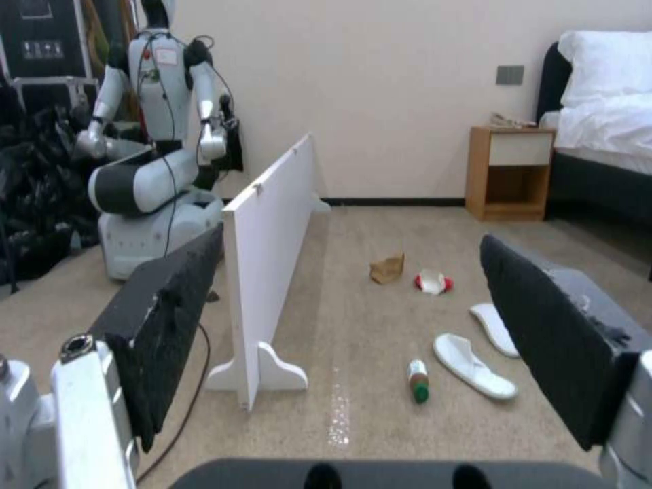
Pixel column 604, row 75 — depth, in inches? 77.6 in
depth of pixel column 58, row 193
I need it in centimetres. 180.6 cm
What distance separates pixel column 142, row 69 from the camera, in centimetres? 151.9 cm
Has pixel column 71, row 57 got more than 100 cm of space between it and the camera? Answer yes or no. yes
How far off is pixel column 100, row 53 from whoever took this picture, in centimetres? 254.6 cm
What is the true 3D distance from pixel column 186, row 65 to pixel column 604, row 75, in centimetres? 236.0 cm
